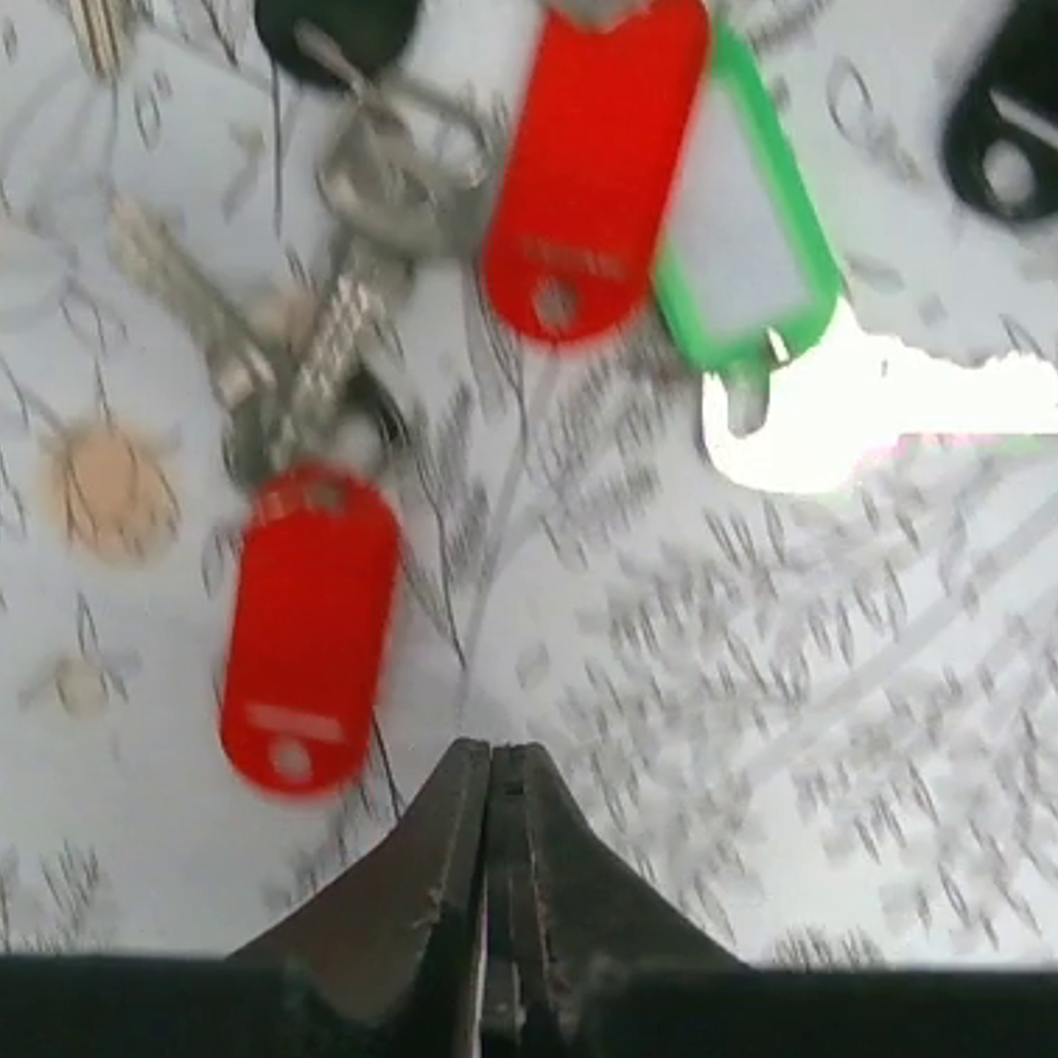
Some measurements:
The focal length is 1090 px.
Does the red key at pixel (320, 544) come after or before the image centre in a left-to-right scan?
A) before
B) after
A) before
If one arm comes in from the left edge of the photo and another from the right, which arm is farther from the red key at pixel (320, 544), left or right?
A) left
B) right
B) right
